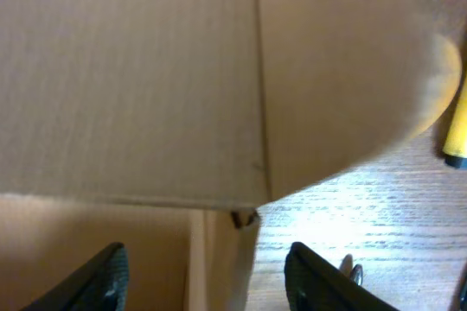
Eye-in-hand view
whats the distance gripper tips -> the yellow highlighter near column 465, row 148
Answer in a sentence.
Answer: Measured at the fingertips, my distance to the yellow highlighter near column 465, row 148 is 16.1 centimetres.
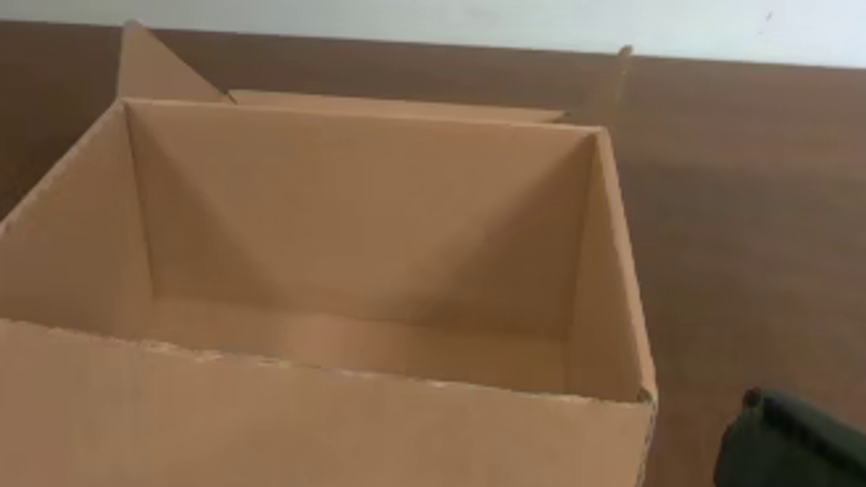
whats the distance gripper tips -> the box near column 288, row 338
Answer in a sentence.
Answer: Measured at the fingertips, my distance to the box near column 288, row 338 is 27.7 centimetres.
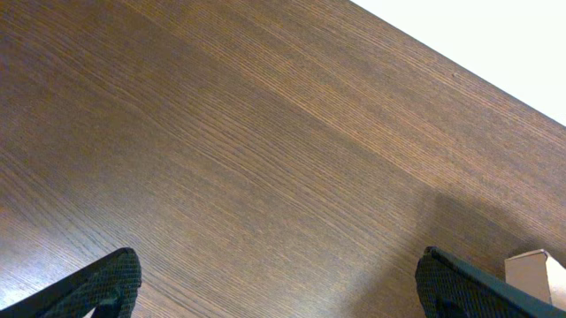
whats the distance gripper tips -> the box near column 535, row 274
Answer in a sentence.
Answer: Measured at the fingertips, my distance to the box near column 535, row 274 is 36.3 centimetres.
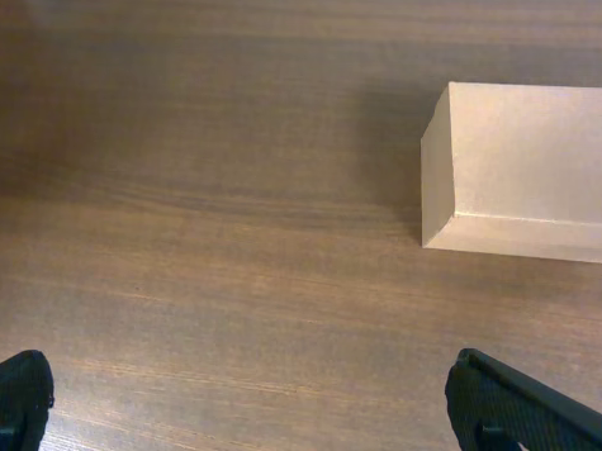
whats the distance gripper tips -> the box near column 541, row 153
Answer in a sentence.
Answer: Measured at the fingertips, my distance to the box near column 541, row 153 is 36.3 centimetres.
